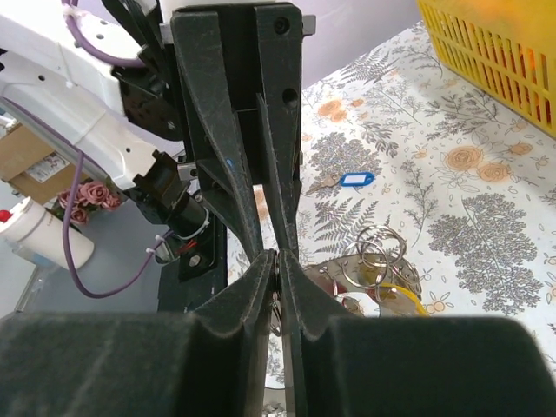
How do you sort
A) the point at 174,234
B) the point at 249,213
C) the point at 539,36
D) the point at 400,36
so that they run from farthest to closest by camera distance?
1. the point at 400,36
2. the point at 174,234
3. the point at 539,36
4. the point at 249,213

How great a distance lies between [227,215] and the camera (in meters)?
0.189

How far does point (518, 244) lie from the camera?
0.307 metres

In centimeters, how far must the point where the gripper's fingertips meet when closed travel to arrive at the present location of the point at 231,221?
4.4

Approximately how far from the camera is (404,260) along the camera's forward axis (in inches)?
13.99

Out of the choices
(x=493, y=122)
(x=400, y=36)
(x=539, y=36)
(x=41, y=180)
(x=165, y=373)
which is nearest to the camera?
(x=165, y=373)

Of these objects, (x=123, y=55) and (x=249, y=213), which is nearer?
(x=249, y=213)

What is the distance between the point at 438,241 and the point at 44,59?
0.418m

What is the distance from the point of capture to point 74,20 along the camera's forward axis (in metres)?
0.292

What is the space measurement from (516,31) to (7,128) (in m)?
0.894

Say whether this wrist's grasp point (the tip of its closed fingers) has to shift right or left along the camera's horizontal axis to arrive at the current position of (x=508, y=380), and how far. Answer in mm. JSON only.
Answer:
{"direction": "right", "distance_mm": 22}

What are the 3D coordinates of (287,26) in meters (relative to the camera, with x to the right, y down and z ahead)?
(0.005, -0.087, 0.160)

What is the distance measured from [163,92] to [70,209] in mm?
215

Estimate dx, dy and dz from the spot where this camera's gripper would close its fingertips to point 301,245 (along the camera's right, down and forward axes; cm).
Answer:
(3.1, 2.4, 29.4)

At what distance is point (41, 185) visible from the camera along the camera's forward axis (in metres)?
0.858

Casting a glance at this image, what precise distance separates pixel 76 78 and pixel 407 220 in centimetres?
36.5

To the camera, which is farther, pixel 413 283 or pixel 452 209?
pixel 452 209

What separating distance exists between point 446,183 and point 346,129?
0.208 m

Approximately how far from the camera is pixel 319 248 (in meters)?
0.424

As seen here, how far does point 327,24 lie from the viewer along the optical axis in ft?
2.238

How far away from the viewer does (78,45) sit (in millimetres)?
289

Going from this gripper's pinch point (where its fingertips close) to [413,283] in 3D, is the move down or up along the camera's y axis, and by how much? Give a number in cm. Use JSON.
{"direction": "down", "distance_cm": 5.1}

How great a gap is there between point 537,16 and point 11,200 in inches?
42.79

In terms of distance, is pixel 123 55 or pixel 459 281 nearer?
pixel 123 55

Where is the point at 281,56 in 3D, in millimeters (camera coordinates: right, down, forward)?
(1, -74, 160)

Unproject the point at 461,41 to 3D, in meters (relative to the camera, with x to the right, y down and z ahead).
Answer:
(0.223, -0.208, 0.410)

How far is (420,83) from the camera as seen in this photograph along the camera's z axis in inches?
20.67
